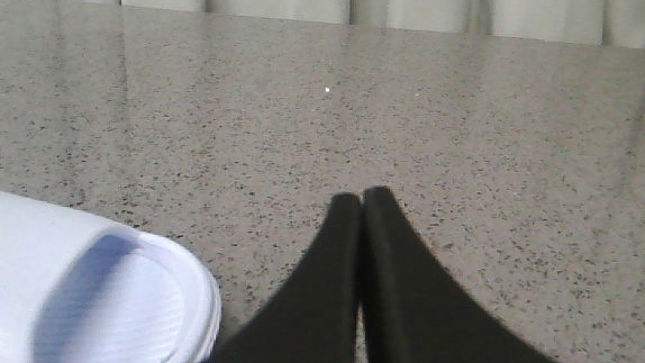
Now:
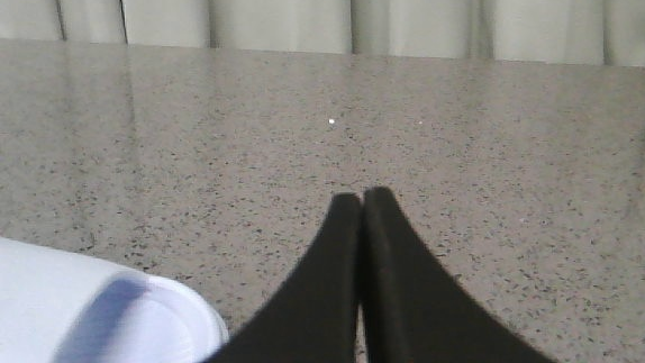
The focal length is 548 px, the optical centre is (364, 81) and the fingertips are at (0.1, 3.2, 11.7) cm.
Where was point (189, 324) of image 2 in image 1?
[180, 281]
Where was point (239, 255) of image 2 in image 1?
[232, 217]
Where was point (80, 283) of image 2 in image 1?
[69, 237]
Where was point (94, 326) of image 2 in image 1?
[83, 280]
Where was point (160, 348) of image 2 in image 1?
[150, 304]
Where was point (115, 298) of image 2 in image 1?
[105, 253]
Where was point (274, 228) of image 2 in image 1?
[268, 192]
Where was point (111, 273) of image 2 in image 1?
[102, 228]
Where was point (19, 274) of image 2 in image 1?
[7, 226]
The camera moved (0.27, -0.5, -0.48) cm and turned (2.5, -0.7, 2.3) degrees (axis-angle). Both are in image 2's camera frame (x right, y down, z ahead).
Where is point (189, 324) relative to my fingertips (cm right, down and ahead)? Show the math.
Same point in image 1: (180, 281)
Lens distortion: small
With the camera's turn undone = (180, 281) rotated by (-2.5, 0.7, -2.3) degrees = (193, 315)
Shift in y = 315 - 324 = -9 px, too small to triangulate
Depth by eye ≈ 20.7 cm
Right of the camera ≈ -6.5 cm
Down from the camera ≈ 9.0 cm
From the fingertips = (right, down, depth) - fingertips = (-6.5, 9.0, 20.7) - (0.1, 3.2, 11.7) = (-6.6, 5.8, 9.0) cm
If I closed now, would that point be between the fingertips? no
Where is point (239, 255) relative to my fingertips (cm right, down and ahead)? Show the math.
Same point in image 1: (232, 217)
Lens distortion: small
With the camera's turn undone = (232, 217) rotated by (-2.5, 0.7, -2.3) degrees = (244, 247)
Shift in y = 247 - 255 = -8 px, too small to triangulate
Depth by eye ≈ 28.0 cm
Right of the camera = (x - centre x) · depth / focal length = (239 - 364) · 28.0 / 548 = -6.4 cm
Down from the camera = (y - centre y) · depth / focal length = (255 - 81) · 28.0 / 548 = 8.9 cm
From the fingertips = (right, down, depth) - fingertips = (-6.4, 8.9, 28.0) - (0.1, 3.2, 11.7) = (-6.5, 5.7, 16.3) cm
If I closed now, would that point be between the fingertips? no
